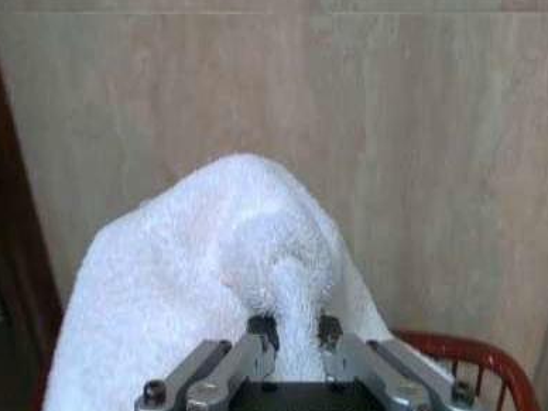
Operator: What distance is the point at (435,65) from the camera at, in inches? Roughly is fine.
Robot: Maybe 13 in.
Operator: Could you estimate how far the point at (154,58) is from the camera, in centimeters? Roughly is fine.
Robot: About 35 cm from the camera.
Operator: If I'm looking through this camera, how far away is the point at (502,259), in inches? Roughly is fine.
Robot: Looks like 15 in.
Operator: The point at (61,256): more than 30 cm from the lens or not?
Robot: yes
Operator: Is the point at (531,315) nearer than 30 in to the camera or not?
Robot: yes
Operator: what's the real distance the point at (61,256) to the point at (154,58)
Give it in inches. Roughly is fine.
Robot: The distance is about 8 in.
